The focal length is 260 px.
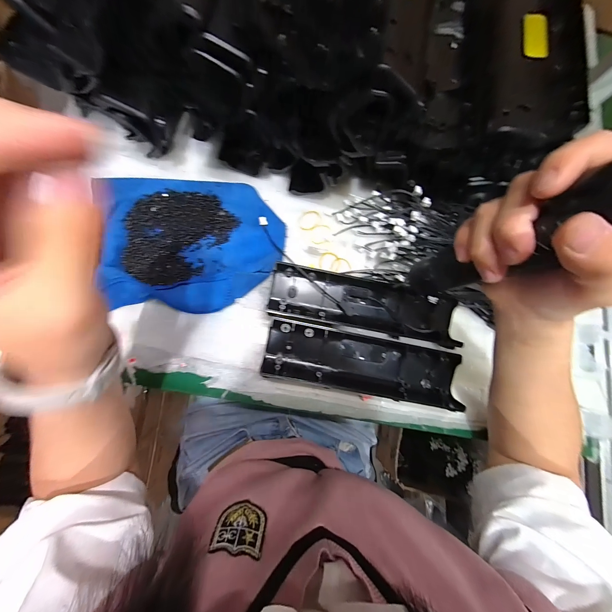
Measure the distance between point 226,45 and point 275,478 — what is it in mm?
430

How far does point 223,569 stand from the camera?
0.621 ft

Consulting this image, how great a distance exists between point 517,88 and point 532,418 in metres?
0.337

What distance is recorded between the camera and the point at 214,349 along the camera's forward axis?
1.063ft

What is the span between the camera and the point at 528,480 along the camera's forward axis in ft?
0.825

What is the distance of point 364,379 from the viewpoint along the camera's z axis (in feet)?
1.102

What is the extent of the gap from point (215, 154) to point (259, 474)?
0.421 metres

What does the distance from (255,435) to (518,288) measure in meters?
0.412

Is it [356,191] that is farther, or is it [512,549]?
[356,191]

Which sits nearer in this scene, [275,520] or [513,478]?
[275,520]

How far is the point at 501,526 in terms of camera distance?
226mm

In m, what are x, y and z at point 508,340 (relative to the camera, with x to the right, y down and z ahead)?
(0.171, 0.029, 0.220)

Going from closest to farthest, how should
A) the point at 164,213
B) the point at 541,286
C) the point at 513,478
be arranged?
the point at 541,286
the point at 513,478
the point at 164,213

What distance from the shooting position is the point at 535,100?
272mm

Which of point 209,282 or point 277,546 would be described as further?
point 209,282

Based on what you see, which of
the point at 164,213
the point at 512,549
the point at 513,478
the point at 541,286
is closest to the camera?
the point at 541,286

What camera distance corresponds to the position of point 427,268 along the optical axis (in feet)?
1.127

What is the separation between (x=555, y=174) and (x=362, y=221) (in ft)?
0.818

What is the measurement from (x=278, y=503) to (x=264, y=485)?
3.5 cm

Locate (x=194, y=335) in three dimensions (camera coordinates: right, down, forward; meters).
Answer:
(-0.139, 0.036, 0.324)

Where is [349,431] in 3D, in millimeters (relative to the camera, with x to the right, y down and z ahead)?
(84, 243, 505)

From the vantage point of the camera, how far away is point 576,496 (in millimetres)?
239

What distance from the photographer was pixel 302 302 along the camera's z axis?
342 millimetres
